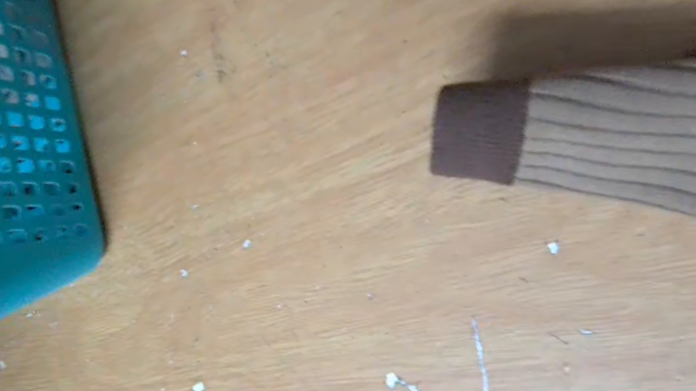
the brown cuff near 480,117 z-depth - 19.7 centimetres.
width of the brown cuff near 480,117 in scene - 2.8 centimetres.
